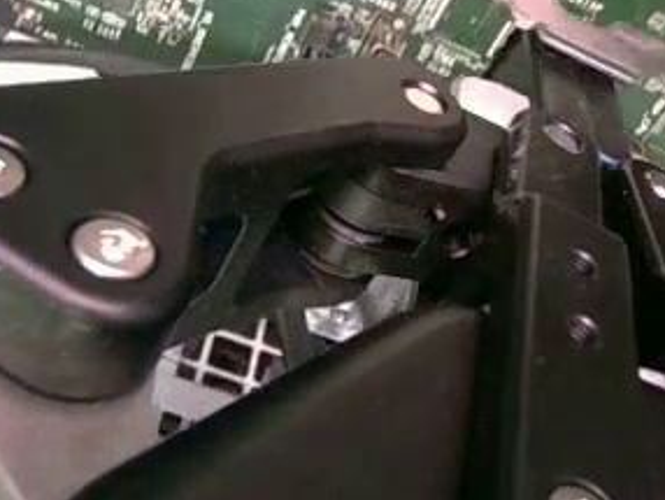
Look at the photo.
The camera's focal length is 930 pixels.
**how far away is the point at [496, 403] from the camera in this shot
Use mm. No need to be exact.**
About 74 mm

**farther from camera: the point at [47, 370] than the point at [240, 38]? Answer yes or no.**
No

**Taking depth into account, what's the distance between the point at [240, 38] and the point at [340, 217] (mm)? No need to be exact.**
About 113 mm

